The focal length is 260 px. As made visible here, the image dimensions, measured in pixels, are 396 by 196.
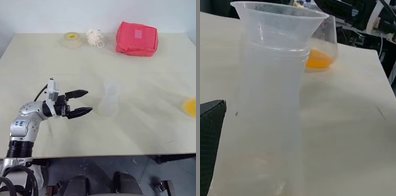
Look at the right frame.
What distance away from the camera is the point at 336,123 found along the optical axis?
0.313 metres

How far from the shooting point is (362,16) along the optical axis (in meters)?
0.356

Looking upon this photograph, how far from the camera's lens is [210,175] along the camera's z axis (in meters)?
0.084

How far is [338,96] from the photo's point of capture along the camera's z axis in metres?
0.372
